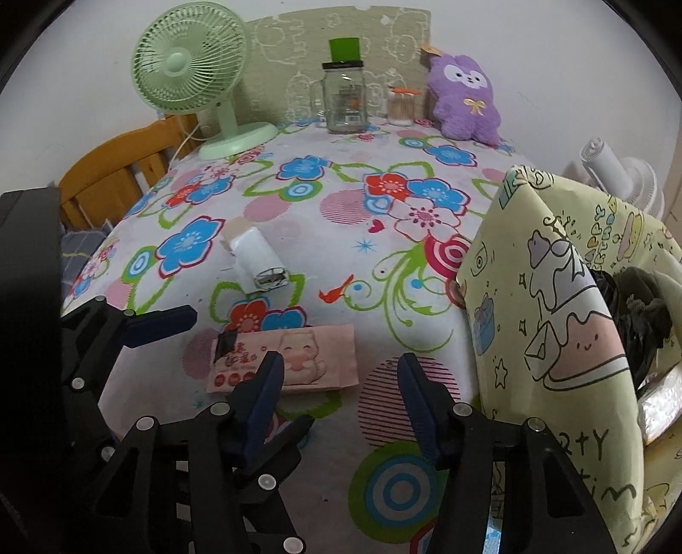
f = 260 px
Prompt: The floral cloth @ (341, 238) is how far from the camera, in cm?
Response: Approx. 21.9 cm

Prompt: When you look at this photo, can you tell me which of the two, the yellow bag @ (550, 324) or the pink wipes pack @ (307, 360), is positioned farther away from the camera that took it?
Response: The pink wipes pack

Prompt: Is the spot at pixel (245, 185) more remote from the camera than the spot at pixel (273, 362)? True or false?
Response: True

